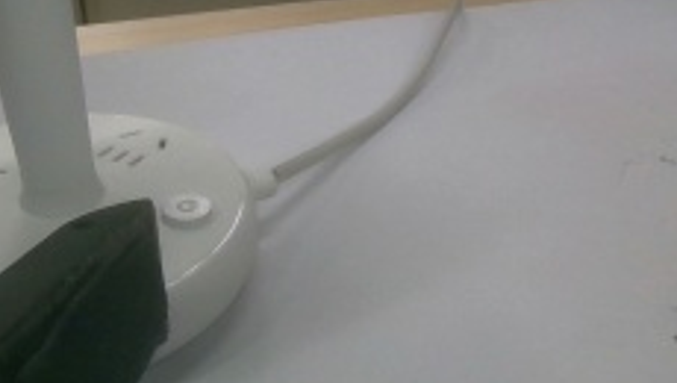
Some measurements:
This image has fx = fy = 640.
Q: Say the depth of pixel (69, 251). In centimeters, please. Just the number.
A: 7.6
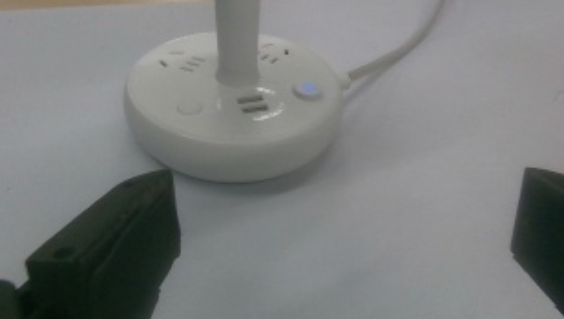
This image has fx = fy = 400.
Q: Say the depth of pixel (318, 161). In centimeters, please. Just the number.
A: 21.4
